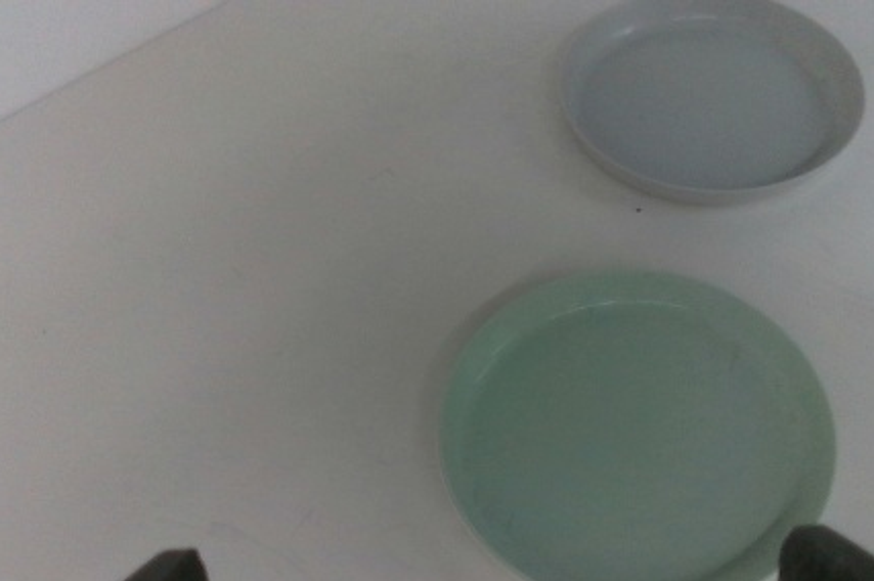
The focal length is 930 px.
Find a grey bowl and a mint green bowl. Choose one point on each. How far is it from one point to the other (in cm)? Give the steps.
Grey bowl: pixel (715, 97), depth ~ 64.1 cm
Mint green bowl: pixel (639, 434), depth ~ 47.9 cm
Offset across the image ~ 23.6 cm
Depth offset = 64.1 - 47.9 = 16.2 cm
Total distance = sqrt(offset across the image**2 + depth offset**2) = sqrt(23.6**2 + 16.2**2) = 28.6 cm
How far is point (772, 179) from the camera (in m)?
0.590
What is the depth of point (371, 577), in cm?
44.1
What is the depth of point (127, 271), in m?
0.551
